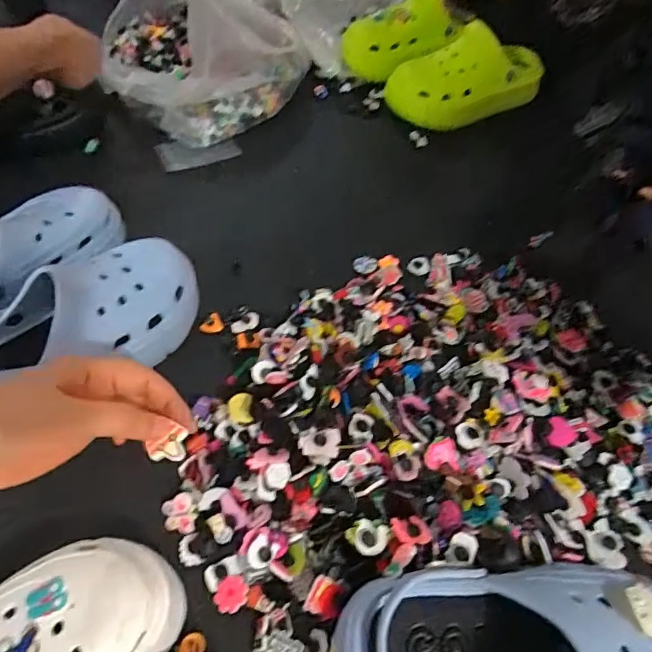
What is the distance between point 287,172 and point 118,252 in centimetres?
30.4

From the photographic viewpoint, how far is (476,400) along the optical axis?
0.475 metres

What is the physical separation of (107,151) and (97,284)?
1.138 feet

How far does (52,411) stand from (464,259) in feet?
1.618

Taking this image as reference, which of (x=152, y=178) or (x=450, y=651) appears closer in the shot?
(x=450, y=651)

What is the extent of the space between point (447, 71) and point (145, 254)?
52.1 centimetres

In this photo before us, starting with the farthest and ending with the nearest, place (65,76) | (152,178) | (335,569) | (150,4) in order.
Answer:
(150,4)
(152,178)
(65,76)
(335,569)

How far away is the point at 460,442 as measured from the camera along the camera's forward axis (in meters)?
0.438

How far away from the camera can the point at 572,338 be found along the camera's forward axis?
540mm

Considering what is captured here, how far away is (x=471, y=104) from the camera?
2.464ft

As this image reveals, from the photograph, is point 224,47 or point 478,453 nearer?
point 478,453

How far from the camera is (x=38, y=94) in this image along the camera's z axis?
66.8cm

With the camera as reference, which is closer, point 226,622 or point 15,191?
point 226,622

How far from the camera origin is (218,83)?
71.4 centimetres

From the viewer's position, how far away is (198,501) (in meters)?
0.435

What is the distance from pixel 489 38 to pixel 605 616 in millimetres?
765

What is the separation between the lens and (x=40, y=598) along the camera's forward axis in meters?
0.335

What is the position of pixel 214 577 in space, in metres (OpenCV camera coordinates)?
(-0.093, 0.210, 0.414)

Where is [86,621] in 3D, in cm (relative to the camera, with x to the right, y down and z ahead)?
(-16.0, 19.7, 33.0)

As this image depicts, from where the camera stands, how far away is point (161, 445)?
0.294 m

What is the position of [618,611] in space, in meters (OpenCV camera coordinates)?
(0.196, 0.191, 0.332)

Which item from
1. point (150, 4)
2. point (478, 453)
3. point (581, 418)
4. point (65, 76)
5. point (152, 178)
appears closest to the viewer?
point (478, 453)

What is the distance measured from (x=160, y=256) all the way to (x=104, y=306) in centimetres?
8.1
